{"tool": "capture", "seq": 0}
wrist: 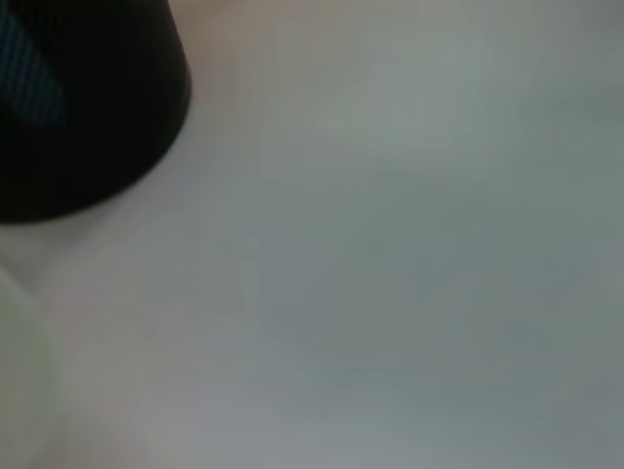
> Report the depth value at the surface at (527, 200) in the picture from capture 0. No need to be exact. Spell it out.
twenty-six centimetres
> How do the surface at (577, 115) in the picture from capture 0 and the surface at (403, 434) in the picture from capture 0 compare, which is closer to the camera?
the surface at (403, 434) in the picture from capture 0
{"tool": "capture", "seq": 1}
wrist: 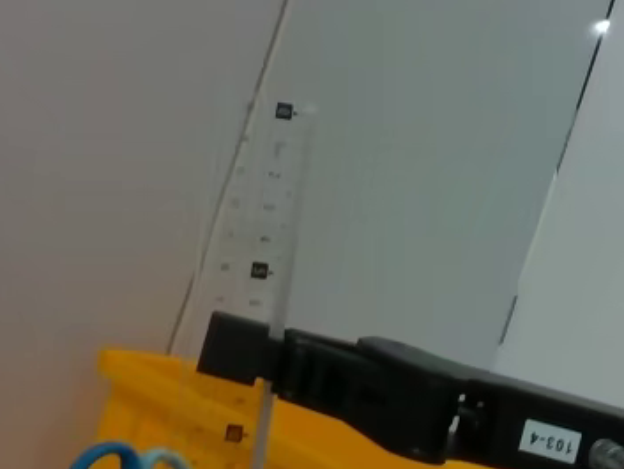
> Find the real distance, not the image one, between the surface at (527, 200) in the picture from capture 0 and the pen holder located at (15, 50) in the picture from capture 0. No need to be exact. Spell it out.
twelve centimetres
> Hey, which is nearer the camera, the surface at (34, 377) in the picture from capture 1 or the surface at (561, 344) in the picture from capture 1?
the surface at (34, 377) in the picture from capture 1
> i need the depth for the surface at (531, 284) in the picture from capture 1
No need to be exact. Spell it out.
ninety centimetres
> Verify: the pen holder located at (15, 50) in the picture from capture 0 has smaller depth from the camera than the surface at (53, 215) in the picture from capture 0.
yes
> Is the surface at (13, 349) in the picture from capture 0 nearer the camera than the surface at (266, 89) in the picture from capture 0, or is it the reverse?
the surface at (13, 349) in the picture from capture 0
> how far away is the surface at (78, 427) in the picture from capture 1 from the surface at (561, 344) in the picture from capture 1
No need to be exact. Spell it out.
forty-six centimetres
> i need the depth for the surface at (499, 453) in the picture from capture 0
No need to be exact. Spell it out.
twenty-three centimetres
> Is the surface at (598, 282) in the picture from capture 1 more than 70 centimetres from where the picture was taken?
yes
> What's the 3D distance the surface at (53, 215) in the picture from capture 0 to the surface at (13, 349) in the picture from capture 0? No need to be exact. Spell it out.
eight centimetres
